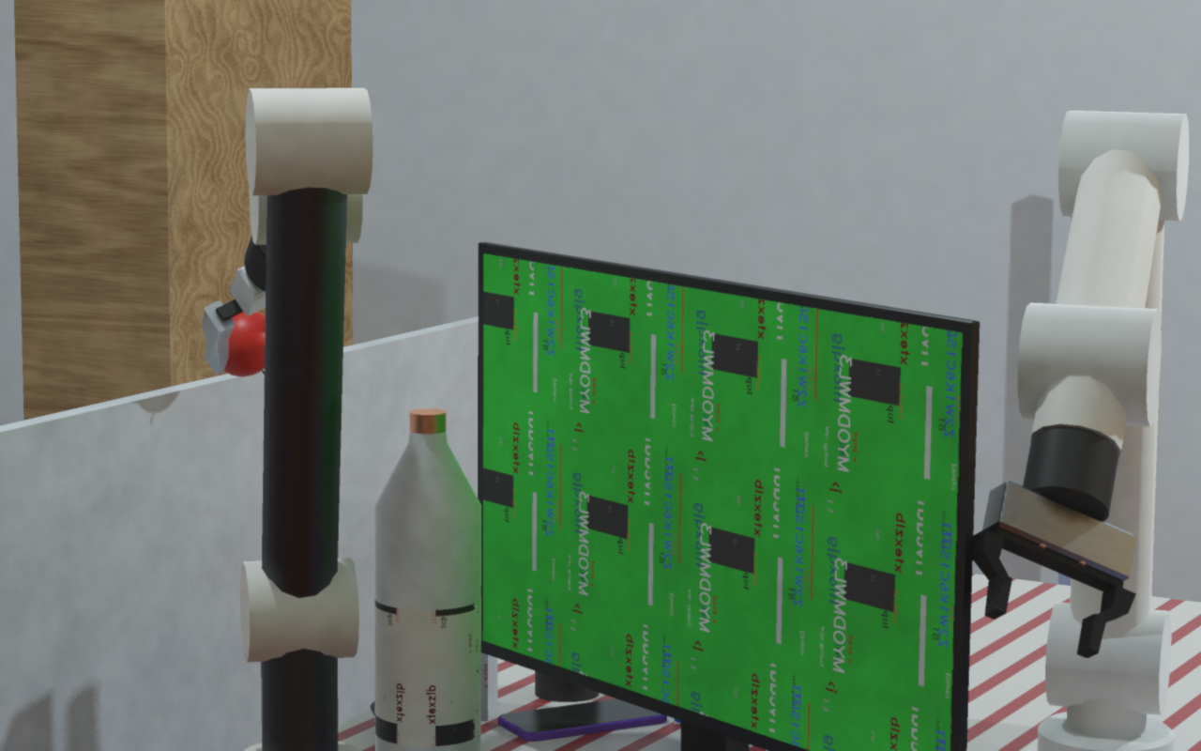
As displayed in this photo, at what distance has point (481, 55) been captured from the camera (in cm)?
489.2

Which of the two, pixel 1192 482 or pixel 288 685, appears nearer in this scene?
pixel 288 685

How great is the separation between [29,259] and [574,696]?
133.4 cm

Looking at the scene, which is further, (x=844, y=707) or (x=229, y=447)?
(x=229, y=447)

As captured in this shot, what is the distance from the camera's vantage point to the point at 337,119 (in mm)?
2174

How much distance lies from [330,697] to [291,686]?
0.04m

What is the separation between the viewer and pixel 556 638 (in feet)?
8.04

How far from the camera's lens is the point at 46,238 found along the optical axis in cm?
369.1

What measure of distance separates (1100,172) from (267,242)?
2.175 feet

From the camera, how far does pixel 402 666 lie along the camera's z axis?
2378 millimetres

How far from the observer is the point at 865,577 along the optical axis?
7.054 ft

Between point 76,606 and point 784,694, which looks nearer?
point 784,694

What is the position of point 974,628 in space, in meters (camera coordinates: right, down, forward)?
(0.380, 0.257, 2.952)

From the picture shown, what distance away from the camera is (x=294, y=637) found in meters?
2.32

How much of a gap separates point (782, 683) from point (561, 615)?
0.28 metres

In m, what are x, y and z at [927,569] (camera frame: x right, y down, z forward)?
(0.236, 0.140, 2.099)

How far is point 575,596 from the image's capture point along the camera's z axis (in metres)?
2.43

